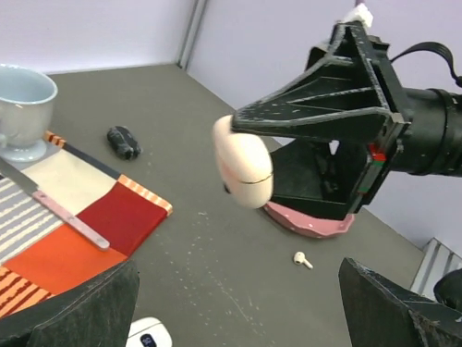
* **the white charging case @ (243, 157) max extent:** 2.1 in
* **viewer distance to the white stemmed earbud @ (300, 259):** 21.1 in
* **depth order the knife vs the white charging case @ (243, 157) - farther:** The knife
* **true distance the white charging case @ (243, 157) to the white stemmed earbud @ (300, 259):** 14.6 in
